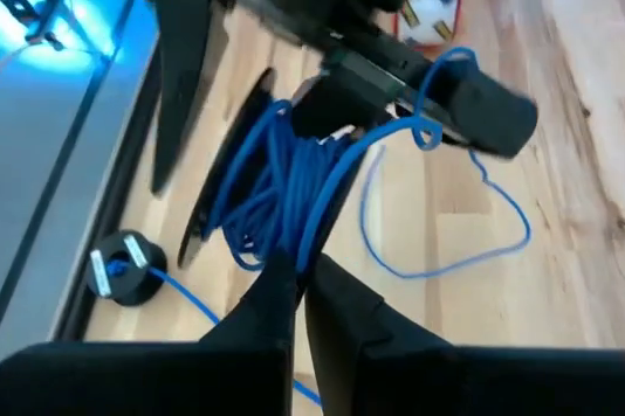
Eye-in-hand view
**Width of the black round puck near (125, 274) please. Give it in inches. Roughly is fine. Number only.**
3

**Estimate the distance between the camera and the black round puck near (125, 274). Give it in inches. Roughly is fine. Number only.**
14

